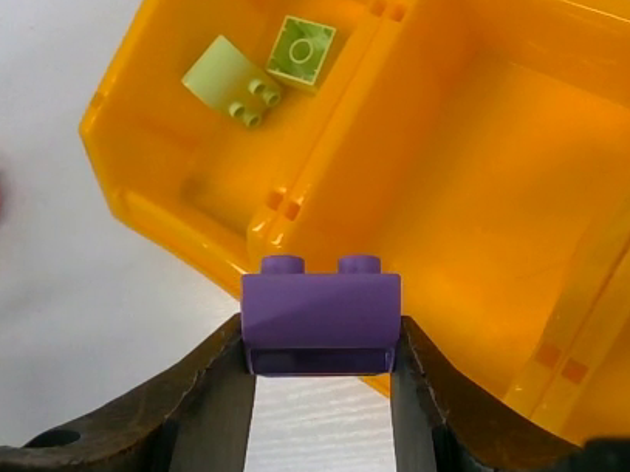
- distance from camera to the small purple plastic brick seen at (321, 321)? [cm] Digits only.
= 12.4
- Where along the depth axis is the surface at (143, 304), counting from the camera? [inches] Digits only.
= 14.3
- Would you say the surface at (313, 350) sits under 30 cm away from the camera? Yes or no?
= yes
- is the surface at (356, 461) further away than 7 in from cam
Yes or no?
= yes
